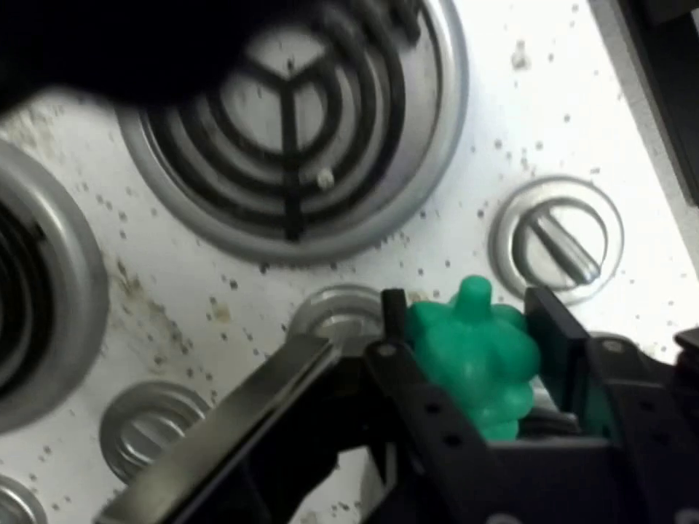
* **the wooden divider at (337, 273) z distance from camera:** Can't see any wooden divider
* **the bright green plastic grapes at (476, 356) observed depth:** 14 cm
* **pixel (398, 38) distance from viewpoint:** 20 cm
